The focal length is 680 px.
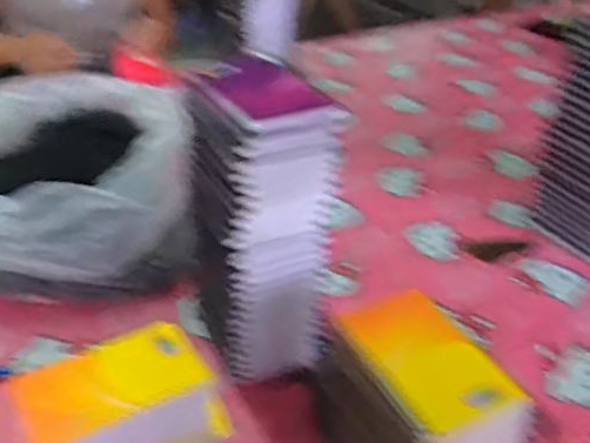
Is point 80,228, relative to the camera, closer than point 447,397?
No

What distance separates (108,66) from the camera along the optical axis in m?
1.262

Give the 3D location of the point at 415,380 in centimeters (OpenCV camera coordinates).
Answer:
(9.5, 12.5, 53.9)

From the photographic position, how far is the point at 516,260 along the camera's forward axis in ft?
2.894

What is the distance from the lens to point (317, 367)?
649 millimetres

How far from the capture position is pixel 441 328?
0.539 m

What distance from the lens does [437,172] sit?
1132 millimetres

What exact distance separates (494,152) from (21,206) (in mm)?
771

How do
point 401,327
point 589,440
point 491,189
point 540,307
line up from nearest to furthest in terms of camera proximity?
point 401,327 < point 589,440 < point 540,307 < point 491,189

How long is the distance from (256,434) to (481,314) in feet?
1.018

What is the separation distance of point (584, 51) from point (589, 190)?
180 millimetres

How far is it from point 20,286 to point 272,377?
310 mm

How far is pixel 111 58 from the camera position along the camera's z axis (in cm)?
125.8

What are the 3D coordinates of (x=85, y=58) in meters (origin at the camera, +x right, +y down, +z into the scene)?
(-0.408, -0.317, 1.291)

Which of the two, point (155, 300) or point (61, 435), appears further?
point (155, 300)

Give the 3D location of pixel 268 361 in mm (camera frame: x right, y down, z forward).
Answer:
(-26, 136, 658)

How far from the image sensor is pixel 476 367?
1.676 ft

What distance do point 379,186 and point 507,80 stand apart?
1.571 feet

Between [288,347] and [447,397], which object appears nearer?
[447,397]

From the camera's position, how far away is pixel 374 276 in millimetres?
871

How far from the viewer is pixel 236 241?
574mm

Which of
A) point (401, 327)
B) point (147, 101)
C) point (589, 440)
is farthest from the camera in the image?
point (147, 101)

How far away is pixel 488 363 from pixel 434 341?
0.153 ft
